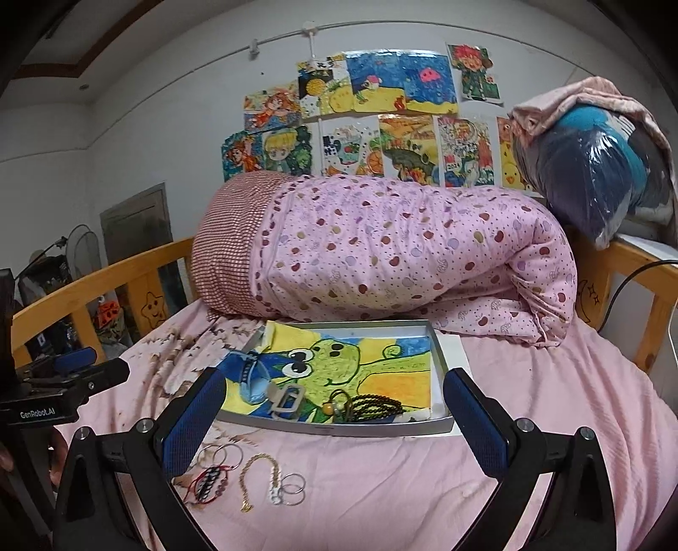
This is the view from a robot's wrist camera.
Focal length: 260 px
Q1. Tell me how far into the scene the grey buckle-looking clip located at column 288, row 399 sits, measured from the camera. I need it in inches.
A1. 13.5 inches

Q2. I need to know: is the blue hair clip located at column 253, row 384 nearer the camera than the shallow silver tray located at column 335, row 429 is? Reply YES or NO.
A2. NO

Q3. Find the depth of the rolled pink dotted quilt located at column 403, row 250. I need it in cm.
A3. 44.2 centimetres

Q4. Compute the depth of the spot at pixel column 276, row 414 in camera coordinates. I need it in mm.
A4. 324 millimetres

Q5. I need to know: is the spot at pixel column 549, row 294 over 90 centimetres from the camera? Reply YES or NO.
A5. NO

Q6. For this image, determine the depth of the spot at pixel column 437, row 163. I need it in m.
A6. 1.013 metres

